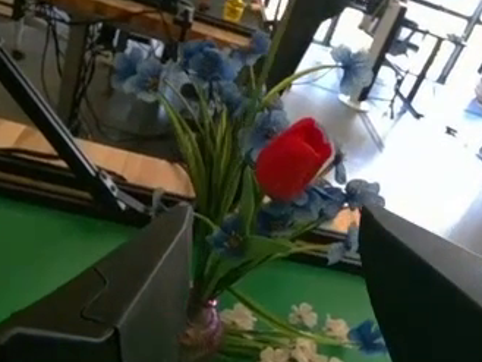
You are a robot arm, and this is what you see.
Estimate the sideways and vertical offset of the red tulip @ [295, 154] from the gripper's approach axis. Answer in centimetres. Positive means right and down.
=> 1.6, 3.2
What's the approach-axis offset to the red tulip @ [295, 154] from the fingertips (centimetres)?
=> 13.0
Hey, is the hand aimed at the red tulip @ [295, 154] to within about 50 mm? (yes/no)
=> Yes.
